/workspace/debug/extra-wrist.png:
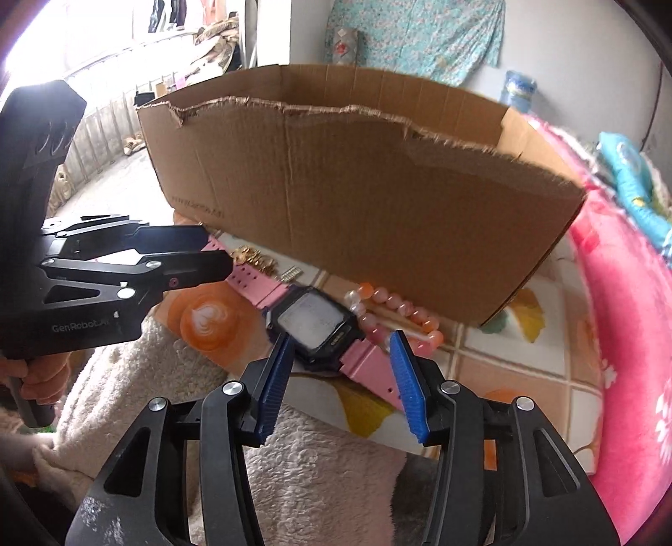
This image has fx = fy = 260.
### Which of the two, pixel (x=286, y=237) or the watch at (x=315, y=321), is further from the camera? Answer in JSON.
{"result": "pixel (x=286, y=237)"}

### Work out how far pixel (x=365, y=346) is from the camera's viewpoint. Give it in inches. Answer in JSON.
{"result_in": 6.0}

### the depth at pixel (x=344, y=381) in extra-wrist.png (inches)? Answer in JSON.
{"result_in": 6.1}

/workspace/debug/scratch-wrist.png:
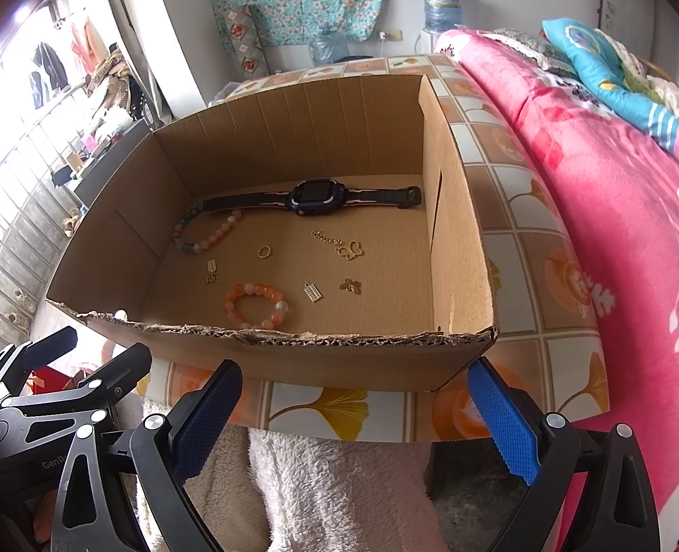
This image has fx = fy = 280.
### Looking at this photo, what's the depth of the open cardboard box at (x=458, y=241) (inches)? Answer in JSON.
{"result_in": 4.4}

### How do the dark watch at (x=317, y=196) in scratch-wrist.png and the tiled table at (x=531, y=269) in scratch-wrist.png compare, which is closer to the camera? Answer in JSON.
{"result": "tiled table"}

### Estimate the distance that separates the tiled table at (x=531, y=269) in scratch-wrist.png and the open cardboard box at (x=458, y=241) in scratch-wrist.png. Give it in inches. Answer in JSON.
{"result_in": 5.1}

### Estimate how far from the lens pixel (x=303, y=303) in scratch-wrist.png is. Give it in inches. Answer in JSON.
{"result_in": 8.4}

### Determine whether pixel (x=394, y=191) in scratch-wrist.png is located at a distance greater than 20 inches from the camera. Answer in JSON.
{"result": false}

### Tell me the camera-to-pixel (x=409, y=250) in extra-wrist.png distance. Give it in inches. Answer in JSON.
{"result_in": 5.8}

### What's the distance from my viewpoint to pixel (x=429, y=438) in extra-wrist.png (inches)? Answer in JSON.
{"result_in": 2.5}

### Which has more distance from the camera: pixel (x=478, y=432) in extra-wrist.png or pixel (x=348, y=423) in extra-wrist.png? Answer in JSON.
{"result": "pixel (x=348, y=423) in extra-wrist.png"}

